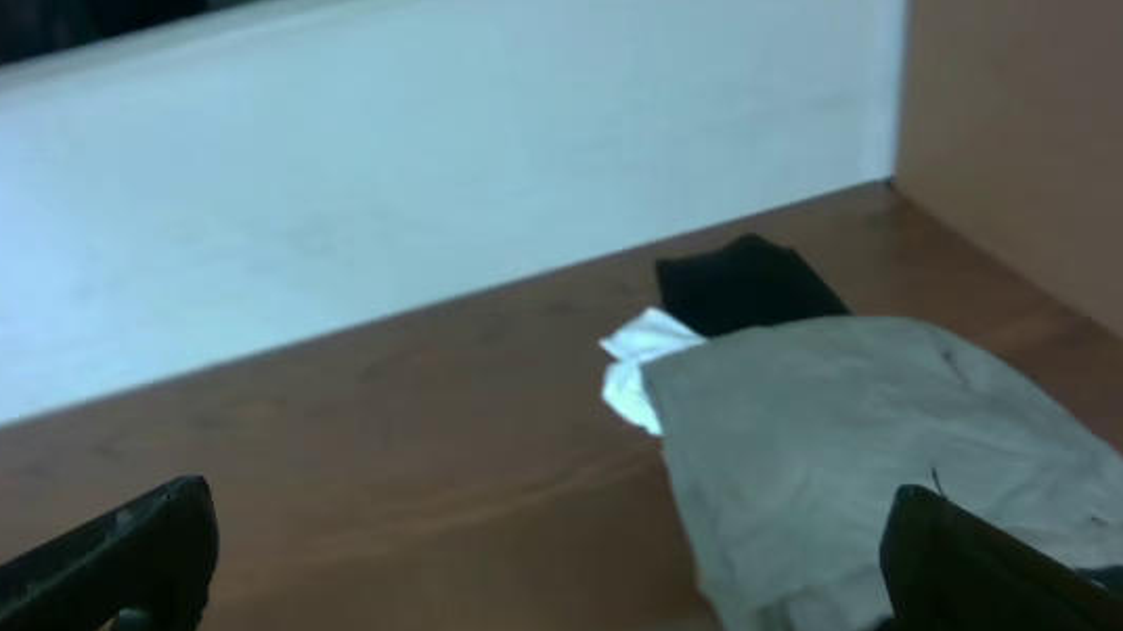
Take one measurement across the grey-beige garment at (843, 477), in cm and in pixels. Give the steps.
True size ≈ 28.9 cm
Edges: (683, 520), (1070, 418)
Size in pixels = √((1070 - 683)² + (520 - 418)²) = 400 px
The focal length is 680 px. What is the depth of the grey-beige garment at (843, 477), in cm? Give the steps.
Depth = focal length · true size / size in pixels = 680 · 28.9 / 400 = 49.1 cm
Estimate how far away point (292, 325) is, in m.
0.841
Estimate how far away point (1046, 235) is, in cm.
64.7
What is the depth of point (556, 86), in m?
0.751
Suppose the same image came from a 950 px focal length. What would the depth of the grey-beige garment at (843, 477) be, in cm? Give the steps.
Depth = focal length · true size / size in pixels = 950 · 28.9 / 400 = 68.6 cm
